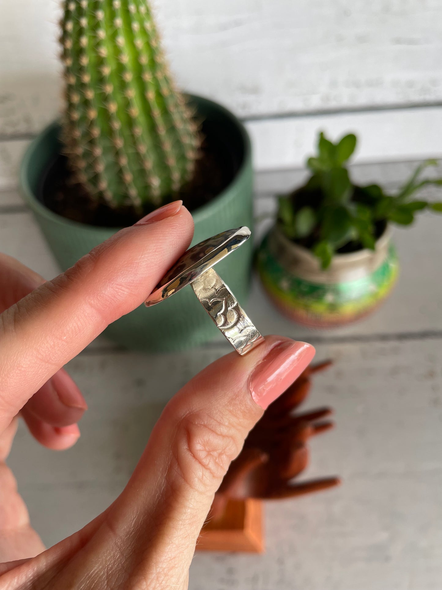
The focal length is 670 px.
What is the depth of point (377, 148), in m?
0.494
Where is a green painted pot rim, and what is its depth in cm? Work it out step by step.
Position in the image: (195, 213)
Edges: (22, 188), (250, 158)
Size in the image = sqrt((250 - 22)^2 + (188 - 158)^2) = 230 px
True size: about 11.8 cm
Depth = focal length * true size / size in the image = 670 * 11.8 / 230 = 34.4 cm
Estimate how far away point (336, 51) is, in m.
0.413
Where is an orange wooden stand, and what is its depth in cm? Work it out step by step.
Position in the image: (235, 528)
Edges: (196, 549), (262, 514)
Size in the image = sqrt((262 - 196)^2 + (549 - 514)^2) = 75 px
True size: about 3.9 cm
Depth = focal length * true size / size in the image = 670 * 3.9 / 75 = 34.8 cm
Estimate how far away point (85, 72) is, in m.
0.305
